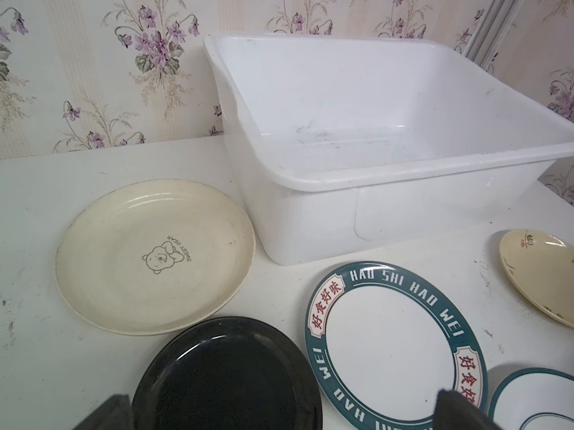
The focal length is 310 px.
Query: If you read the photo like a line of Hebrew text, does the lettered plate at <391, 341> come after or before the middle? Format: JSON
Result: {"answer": "before"}
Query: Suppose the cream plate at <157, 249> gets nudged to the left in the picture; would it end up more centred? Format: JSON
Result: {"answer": "no"}
